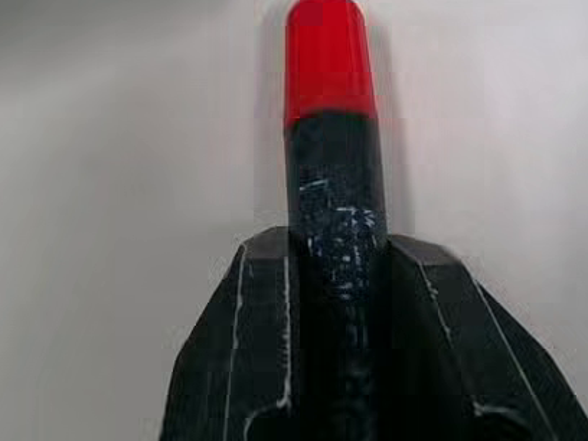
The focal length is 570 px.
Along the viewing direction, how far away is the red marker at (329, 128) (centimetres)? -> Around 9.5cm.
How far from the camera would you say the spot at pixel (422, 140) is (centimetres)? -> It's about 11.3cm away.
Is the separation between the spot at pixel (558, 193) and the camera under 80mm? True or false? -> False
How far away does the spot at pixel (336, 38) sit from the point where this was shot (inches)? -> It's about 4.1in away.
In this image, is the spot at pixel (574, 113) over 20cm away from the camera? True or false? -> False
